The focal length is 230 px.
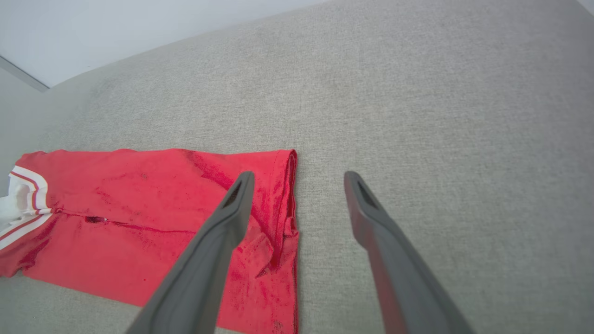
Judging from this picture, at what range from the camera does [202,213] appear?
0.198 metres

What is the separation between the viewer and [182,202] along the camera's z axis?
0.210 m

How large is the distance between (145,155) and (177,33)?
0.511m

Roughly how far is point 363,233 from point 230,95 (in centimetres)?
24.9

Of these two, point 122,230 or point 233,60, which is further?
point 233,60

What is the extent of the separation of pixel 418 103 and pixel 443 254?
5.15 inches

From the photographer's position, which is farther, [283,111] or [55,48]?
[55,48]

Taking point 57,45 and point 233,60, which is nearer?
point 233,60

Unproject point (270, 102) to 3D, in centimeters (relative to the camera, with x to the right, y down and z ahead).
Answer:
(-2.9, -6.8, 25.3)

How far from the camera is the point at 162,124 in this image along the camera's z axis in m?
0.289

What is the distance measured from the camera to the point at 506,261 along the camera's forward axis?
13.9 centimetres

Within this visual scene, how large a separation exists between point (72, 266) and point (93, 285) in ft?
0.128

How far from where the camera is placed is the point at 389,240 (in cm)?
7.0

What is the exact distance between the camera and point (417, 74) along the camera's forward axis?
0.223 meters

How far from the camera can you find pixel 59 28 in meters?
0.605

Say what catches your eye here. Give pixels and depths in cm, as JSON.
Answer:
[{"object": "garment", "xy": [139, 218], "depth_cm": 21.6}]

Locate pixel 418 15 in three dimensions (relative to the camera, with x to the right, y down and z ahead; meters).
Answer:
(0.149, -0.181, 0.270)

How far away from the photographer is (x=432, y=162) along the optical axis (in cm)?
17.9
